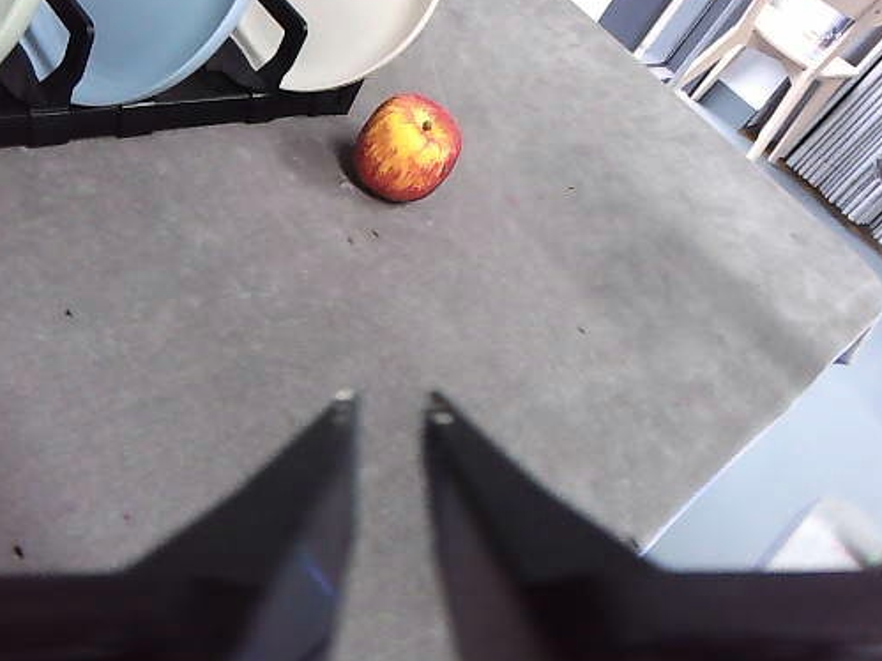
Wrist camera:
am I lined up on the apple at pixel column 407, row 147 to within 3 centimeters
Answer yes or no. No.
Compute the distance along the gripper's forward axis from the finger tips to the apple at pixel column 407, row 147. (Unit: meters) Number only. 0.42
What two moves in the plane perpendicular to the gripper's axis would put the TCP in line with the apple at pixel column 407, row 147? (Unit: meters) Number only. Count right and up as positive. [0.01, -0.05]
